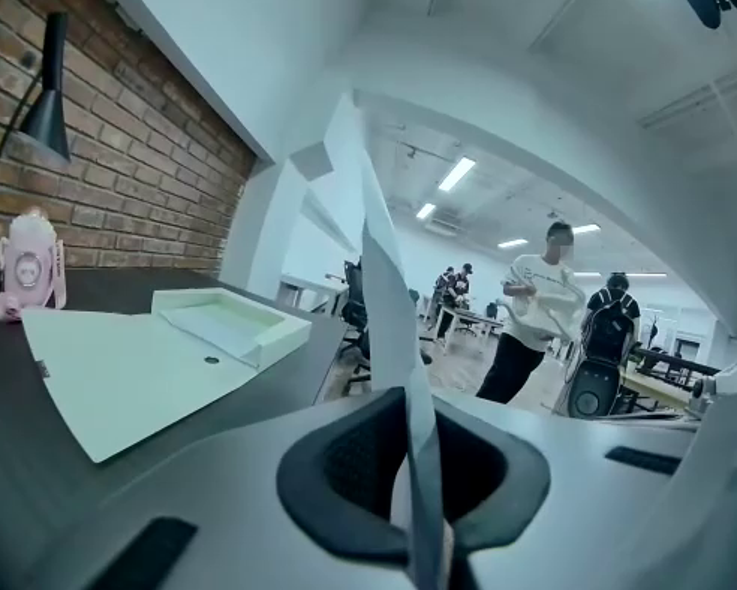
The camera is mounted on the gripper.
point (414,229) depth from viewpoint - 4.86 m
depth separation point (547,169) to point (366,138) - 1.76 m
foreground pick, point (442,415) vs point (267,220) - point (442,415)
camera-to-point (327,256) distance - 3.79 m
